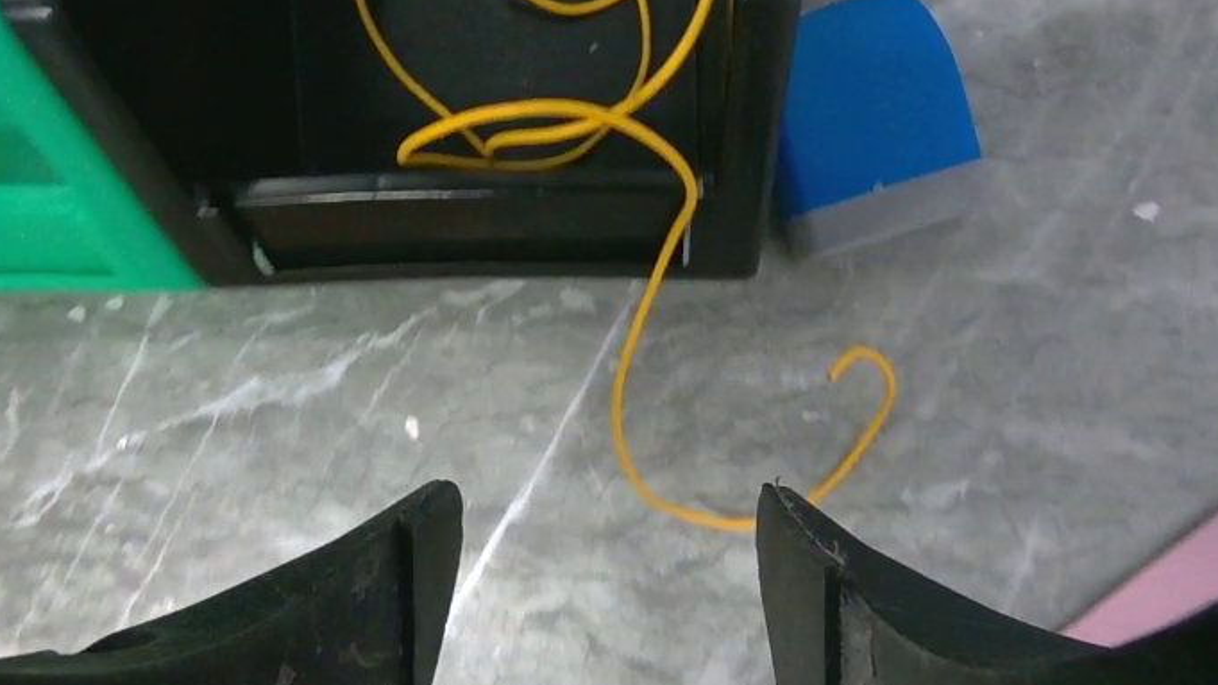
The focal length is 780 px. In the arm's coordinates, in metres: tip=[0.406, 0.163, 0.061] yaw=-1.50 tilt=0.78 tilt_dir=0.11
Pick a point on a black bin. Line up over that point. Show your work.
Black bin: pixel (229, 88)
Where the gripper would land: (624, 461)
Gap right in the image ≈ -0.079 m
Gap up in the image ≈ 0.084 m
Image right, in the arm's axes = (cos(yaw), sin(yaw)) = (cos(-1.50), sin(-1.50)) = (0.071, -0.997)
Image up, in the arm's axes = (-sin(yaw), cos(yaw)) = (0.997, 0.071)
Move = gap right * image right + gap up * image up = -0.079 * (0.071, -0.997) + 0.084 * (0.997, 0.071) = (0.078, 0.085) m
New position = tip + move = (0.406, 0.163) + (0.078, 0.085) = (0.484, 0.248) m
Distance to move = sqrt(0.078^2 + 0.085^2) = 0.115 m
Lined up before moving (within 0.02 m)? 0.115 >= 0.02, so no
